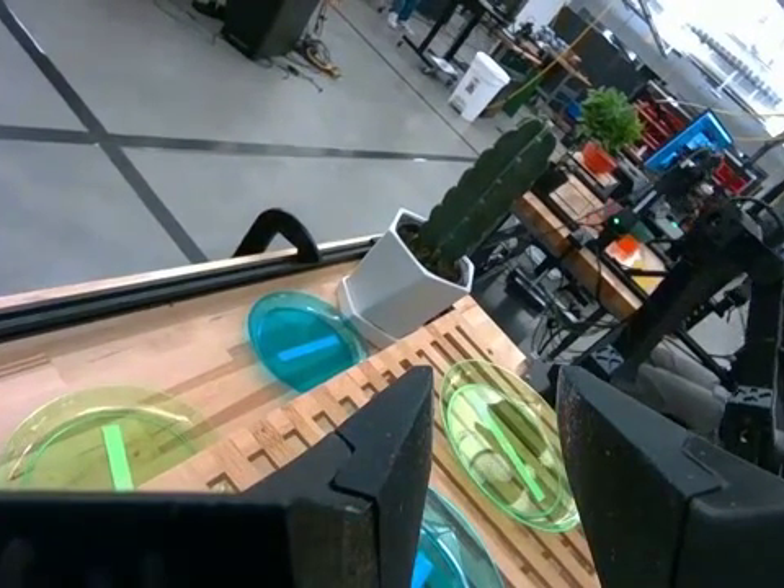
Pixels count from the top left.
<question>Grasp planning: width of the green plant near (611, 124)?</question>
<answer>7.8 in</answer>
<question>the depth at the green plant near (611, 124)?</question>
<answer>72.2 in</answer>
